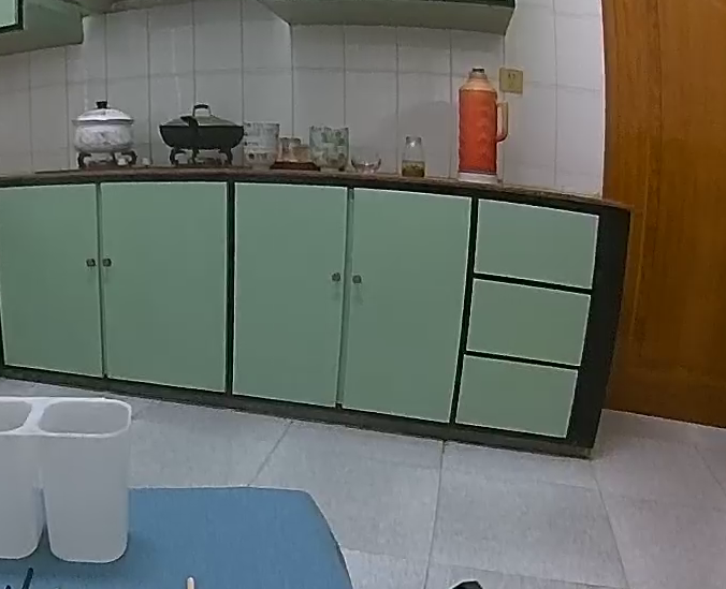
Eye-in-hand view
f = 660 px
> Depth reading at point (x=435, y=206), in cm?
191
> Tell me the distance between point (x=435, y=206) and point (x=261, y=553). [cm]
149
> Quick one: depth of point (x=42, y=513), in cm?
47
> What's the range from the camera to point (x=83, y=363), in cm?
220
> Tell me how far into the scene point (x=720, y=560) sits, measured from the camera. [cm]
148
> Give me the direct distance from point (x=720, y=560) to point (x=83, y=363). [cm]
216
